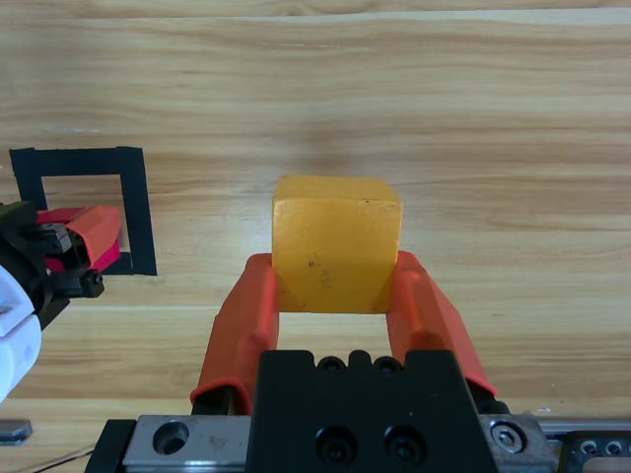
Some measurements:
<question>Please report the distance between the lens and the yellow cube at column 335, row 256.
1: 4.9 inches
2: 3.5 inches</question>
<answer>1</answer>
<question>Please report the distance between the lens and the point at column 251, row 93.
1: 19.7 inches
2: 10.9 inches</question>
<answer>2</answer>
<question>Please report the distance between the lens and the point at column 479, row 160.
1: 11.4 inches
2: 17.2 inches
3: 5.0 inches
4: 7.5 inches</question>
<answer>1</answer>
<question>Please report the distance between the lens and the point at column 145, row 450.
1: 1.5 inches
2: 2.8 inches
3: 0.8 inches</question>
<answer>2</answer>
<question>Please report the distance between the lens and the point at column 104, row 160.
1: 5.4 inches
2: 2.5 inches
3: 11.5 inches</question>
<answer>3</answer>
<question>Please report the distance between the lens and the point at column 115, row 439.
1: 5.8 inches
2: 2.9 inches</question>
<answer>2</answer>
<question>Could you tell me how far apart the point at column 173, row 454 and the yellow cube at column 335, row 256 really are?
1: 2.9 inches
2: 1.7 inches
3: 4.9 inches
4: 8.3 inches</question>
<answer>1</answer>
